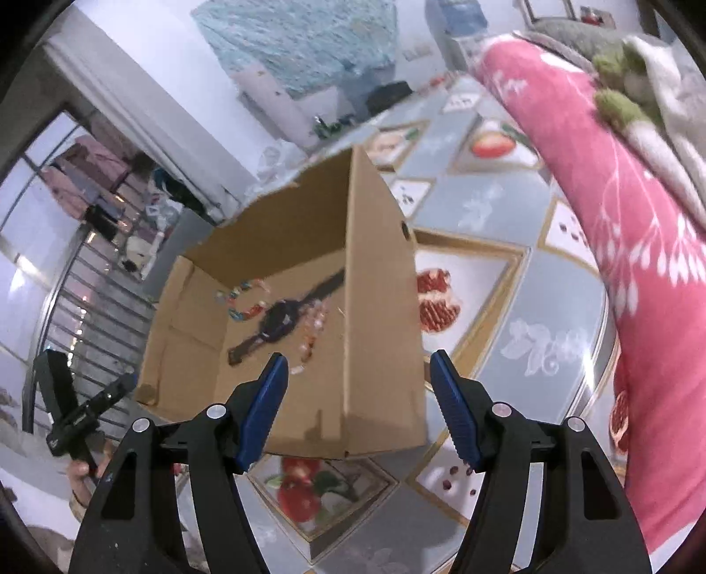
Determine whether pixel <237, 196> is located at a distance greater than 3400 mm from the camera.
No
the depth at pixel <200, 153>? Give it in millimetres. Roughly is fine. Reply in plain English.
I'd say 1337 mm.
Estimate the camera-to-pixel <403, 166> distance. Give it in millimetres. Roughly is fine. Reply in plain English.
Roughly 346 mm.
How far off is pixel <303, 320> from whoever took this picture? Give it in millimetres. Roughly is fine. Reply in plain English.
About 296 mm.
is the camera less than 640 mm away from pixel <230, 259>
Yes
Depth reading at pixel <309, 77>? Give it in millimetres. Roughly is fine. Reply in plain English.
The depth is 1368 mm.
